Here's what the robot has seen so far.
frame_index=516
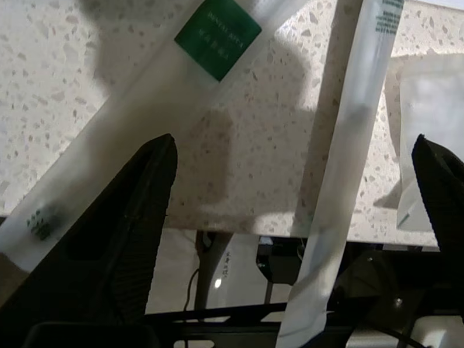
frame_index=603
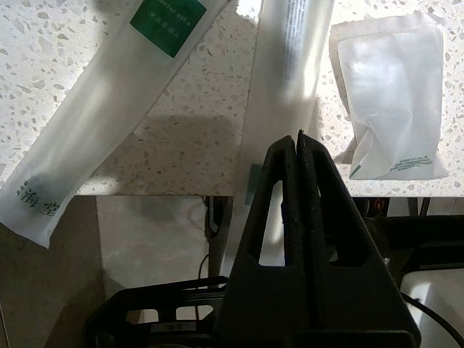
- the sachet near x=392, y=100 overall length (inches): 3.4
